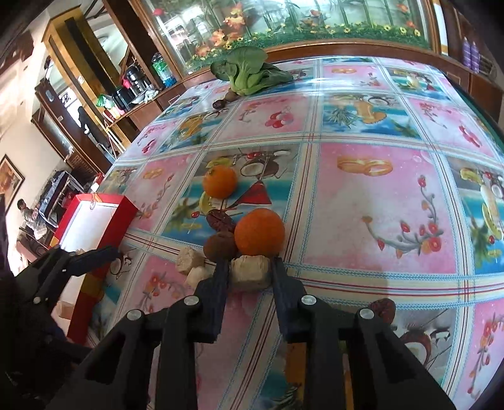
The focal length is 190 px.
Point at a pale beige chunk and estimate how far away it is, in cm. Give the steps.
Pixel: (251, 273)
Opposite edges: (250, 255), (250, 290)
Apparent size = 290 − 255 = 35 px
True size ≈ 2.1 cm
Distance = focal length × true size / apparent size = 190 × 2.1 / 35 = 11.4 cm
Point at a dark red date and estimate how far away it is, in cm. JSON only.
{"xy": [220, 220], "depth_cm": 14.7}
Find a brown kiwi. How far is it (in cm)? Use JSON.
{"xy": [220, 246], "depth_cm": 12.8}
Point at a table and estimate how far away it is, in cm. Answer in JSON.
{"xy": [378, 196], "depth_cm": 12.5}
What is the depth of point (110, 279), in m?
0.175
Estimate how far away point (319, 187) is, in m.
0.149
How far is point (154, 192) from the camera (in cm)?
23.6
